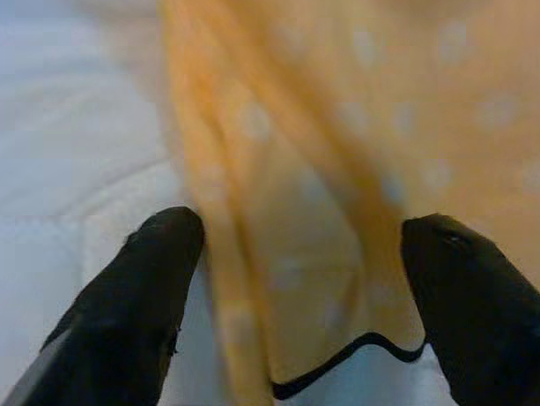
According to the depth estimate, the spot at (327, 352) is ten centimetres from the camera.
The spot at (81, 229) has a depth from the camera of eleven centimetres.
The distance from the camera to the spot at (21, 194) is eleven centimetres.
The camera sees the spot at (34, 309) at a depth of ten centimetres.
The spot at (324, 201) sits ten centimetres from the camera.
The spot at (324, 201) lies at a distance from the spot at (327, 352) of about four centimetres.
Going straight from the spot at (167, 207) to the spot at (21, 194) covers four centimetres.
